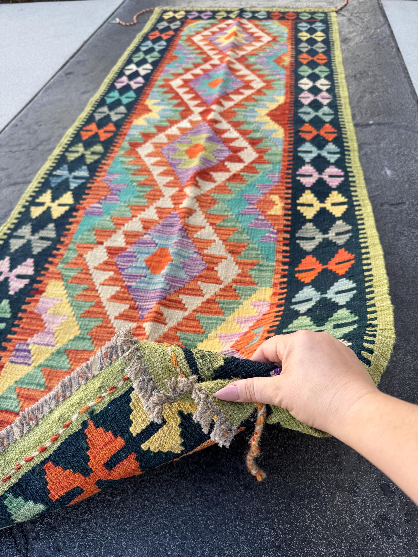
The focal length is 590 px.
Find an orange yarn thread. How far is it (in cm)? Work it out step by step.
Location: (256, 444)
Edges: (257, 479), (260, 403)
Apparent size = √((260 − 257)² + (479 − 403)²) = 76 px
Real size ≈ 6.5 cm
Depth = focal length × real size ÷ apparent size = 590 × 6.5 ÷ 76 = 50.5 cm
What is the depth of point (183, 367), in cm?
50.8
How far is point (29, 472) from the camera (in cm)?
50.3
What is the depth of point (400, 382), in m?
0.58
